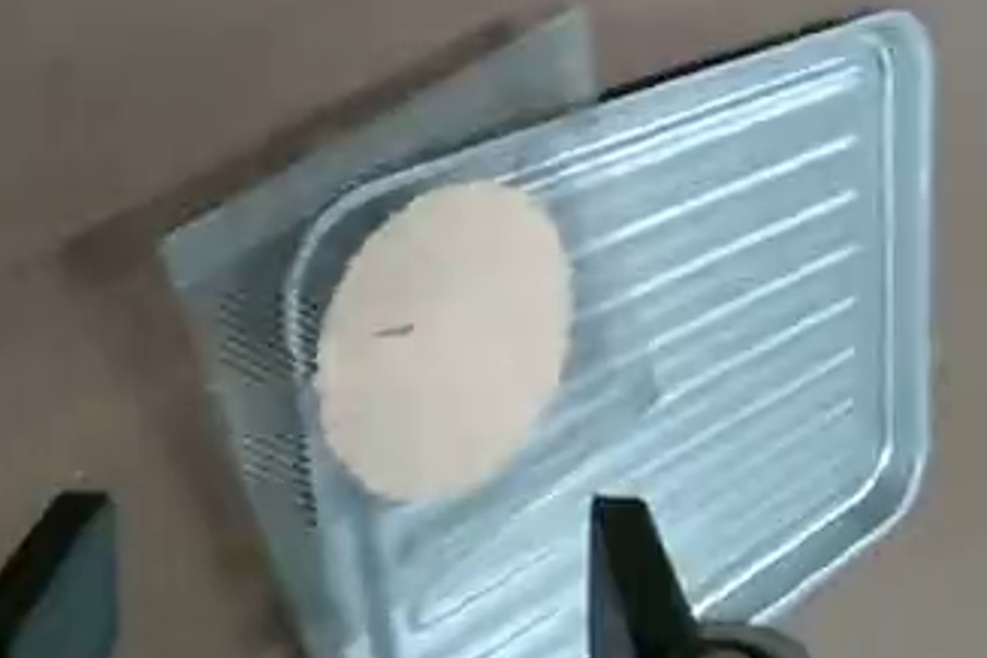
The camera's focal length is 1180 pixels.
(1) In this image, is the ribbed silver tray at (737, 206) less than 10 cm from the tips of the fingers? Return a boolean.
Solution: false
